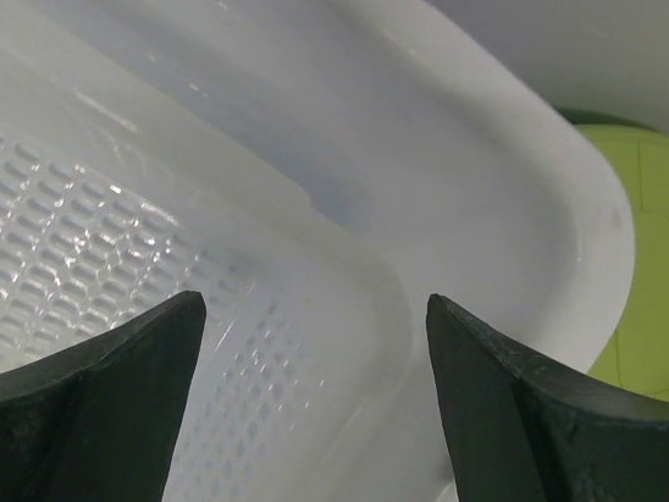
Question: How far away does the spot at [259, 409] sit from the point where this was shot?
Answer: Roughly 0.271 meters.

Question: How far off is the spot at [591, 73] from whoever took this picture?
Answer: Around 0.411 meters.

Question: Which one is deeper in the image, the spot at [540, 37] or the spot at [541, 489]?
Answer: I think the spot at [540, 37].

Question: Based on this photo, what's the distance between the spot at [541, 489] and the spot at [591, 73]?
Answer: The distance is about 0.436 meters.

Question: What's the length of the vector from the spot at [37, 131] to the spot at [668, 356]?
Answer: About 0.512 meters apart.

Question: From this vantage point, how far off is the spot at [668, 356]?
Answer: The camera is 0.429 meters from the spot at [668, 356].

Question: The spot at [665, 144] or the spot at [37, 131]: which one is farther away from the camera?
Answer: Probably the spot at [665, 144].

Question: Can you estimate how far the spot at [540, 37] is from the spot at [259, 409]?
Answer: Best guess: 0.344 meters.

